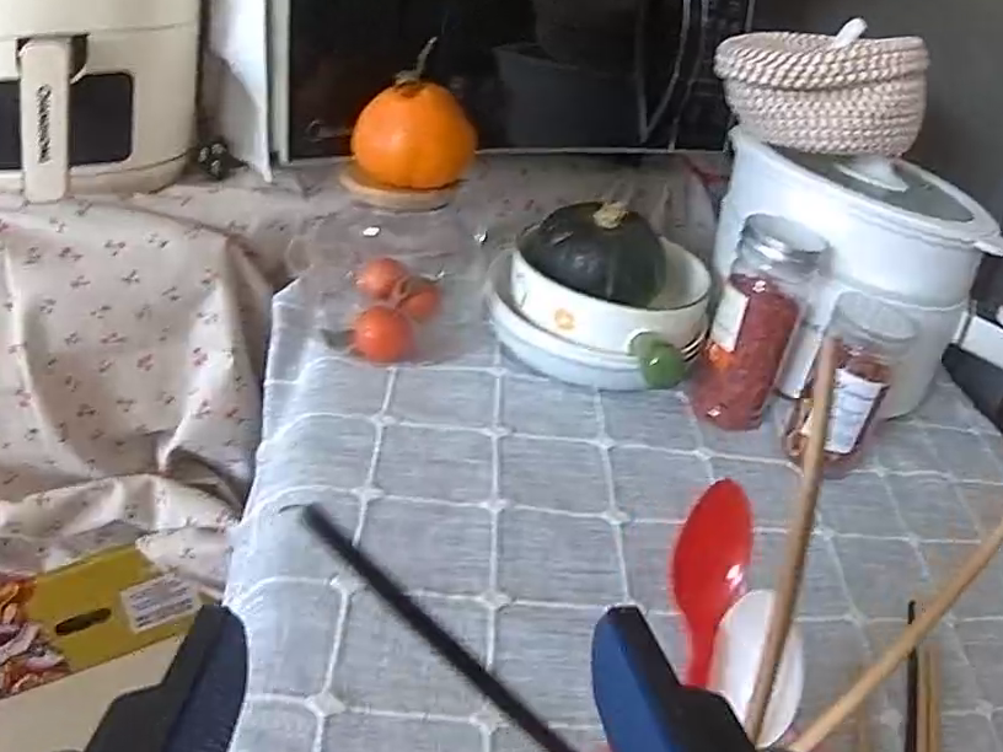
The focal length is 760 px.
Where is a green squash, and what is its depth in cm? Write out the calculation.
Location: (596, 251)
Opposite edges: (535, 226), (667, 270)
Size in pixels = √((667 - 535)² + (270 - 226)²) = 139 px
Physical size ≈ 10.0 cm
Depth = focal length · physical size / size in pixels = 760 · 10.0 / 139 = 54.7 cm
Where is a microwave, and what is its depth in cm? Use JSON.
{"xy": [575, 1], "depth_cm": 53.4}
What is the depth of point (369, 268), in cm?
50.8
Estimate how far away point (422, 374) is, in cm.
52.5
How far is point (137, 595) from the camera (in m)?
0.639
